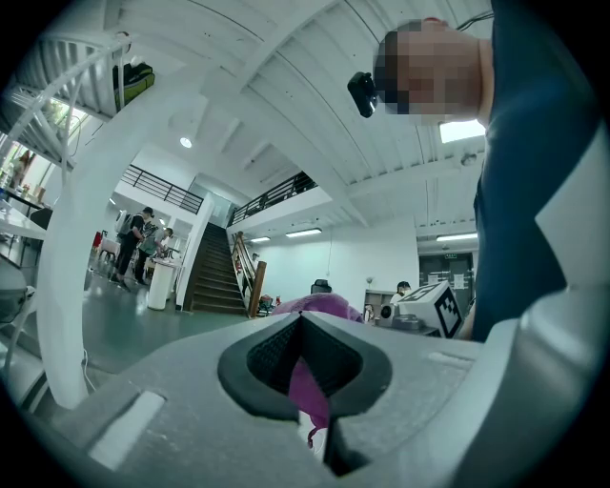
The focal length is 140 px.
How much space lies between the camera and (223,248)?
4.851m

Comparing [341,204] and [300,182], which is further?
[300,182]

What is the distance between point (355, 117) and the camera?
48.30 inches

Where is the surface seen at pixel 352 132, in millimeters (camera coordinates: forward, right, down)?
(1420, 579, -1298)

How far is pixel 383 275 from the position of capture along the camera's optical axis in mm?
2631

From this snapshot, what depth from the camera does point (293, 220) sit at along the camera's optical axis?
11.778 feet

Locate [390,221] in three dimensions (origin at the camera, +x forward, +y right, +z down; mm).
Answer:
(2857, 1902, -452)

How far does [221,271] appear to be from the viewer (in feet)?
12.143

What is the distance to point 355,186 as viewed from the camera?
217.4 centimetres

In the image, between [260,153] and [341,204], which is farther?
[260,153]

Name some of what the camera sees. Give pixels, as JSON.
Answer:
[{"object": "purple cloth", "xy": [323, 305]}]

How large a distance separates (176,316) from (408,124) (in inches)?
156.65

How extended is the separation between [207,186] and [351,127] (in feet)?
26.843

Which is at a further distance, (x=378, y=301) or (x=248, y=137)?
(x=248, y=137)

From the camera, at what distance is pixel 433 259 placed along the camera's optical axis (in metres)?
3.905

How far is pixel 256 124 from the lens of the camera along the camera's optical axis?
123.8 cm

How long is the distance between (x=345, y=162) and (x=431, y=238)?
11.261ft

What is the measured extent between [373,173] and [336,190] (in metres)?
0.612
